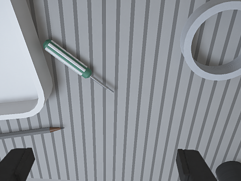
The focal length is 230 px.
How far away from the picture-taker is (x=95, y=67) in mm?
306

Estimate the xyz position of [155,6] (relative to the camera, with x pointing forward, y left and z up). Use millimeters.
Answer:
(263, -41, 96)

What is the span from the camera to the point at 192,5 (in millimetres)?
260

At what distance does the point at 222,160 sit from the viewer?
0.38 meters

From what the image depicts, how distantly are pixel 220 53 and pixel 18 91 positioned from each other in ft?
0.91

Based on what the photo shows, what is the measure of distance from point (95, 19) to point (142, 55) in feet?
0.24

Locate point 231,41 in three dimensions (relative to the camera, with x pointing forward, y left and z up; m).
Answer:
(0.279, -0.136, 0.060)

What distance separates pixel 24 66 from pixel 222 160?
34.2cm

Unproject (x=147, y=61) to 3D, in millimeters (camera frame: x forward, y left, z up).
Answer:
(298, -35, 37)

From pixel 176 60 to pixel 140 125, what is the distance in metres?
0.12

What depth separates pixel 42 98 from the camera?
0.963 ft

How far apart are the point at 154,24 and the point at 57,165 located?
293mm

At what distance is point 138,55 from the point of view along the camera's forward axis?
0.29 metres

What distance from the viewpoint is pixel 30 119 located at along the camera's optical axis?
35.7 cm

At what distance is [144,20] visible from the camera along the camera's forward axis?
0.27m

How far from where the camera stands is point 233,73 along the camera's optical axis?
0.28 m

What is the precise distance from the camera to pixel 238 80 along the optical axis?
306 mm
